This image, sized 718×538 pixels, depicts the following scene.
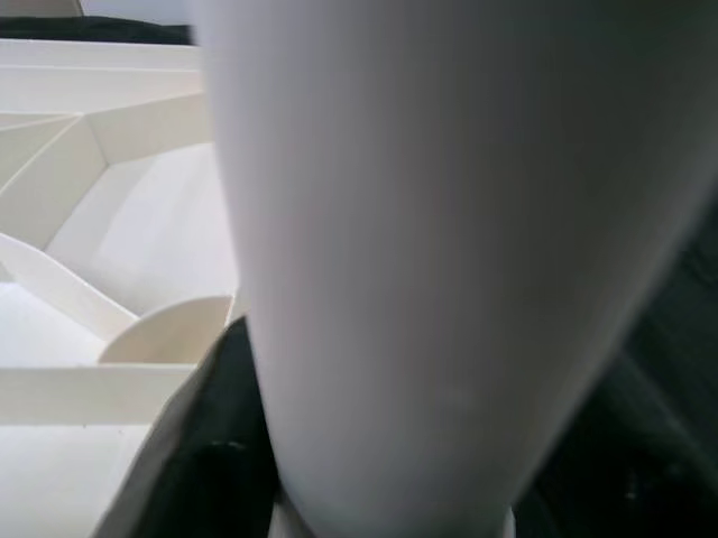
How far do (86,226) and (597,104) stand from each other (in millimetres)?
312

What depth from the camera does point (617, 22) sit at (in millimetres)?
36

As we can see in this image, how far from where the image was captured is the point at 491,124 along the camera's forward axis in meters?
0.040

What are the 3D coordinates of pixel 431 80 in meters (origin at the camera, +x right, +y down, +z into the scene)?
(0.006, -0.016, 0.040)

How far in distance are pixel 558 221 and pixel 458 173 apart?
0.011 m

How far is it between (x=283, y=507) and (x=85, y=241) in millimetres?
266

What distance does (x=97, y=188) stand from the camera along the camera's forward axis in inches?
12.29

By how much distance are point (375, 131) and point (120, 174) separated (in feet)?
1.086

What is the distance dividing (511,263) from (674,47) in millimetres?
23

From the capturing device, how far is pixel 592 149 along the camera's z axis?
41 mm

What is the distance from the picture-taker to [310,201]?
1.93 inches

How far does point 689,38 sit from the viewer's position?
0.124ft

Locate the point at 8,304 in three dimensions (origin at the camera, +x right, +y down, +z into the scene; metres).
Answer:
(-0.175, 0.021, 0.225)

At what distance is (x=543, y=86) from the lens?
39 millimetres

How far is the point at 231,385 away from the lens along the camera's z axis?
0.208ft

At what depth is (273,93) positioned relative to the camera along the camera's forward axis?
46mm

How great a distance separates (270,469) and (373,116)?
47mm

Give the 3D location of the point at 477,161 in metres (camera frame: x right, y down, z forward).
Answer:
(0.011, -0.009, 0.042)
